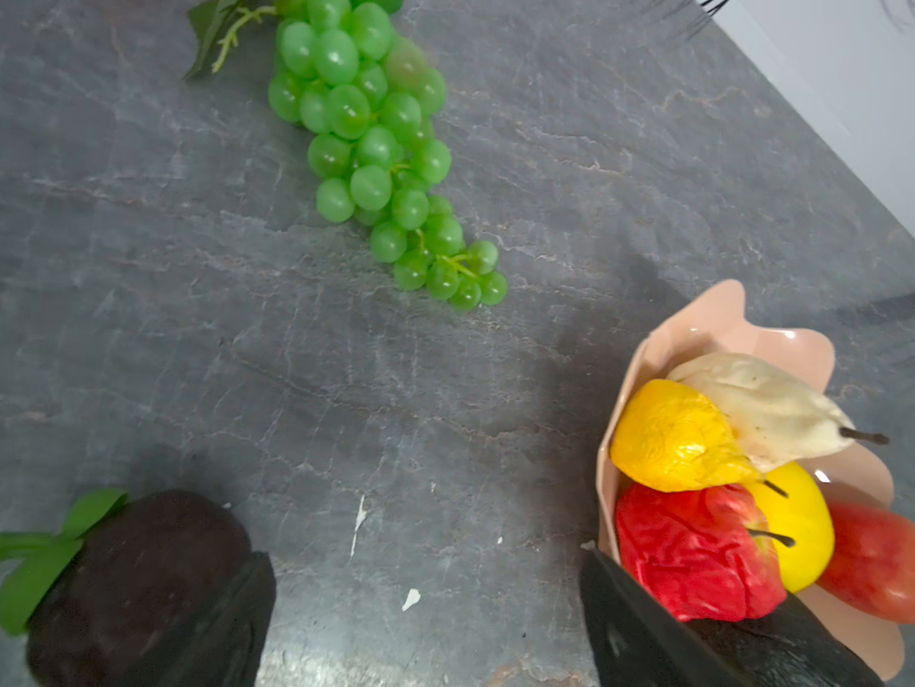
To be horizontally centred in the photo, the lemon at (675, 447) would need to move left.
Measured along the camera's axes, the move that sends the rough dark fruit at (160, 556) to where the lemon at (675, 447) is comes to 8 inches to the right, 1 inch up and 2 inches forward.
